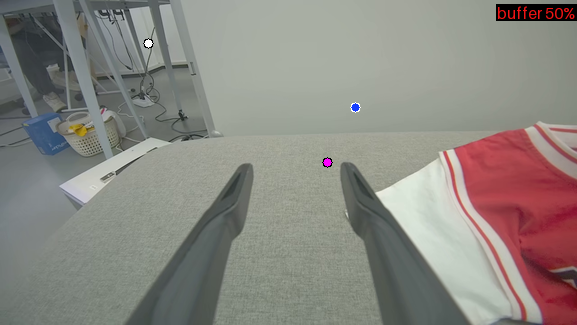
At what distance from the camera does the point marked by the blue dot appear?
59.2 cm
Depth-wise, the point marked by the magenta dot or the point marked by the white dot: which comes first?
The point marked by the magenta dot
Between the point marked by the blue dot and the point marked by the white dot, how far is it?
239.7 cm
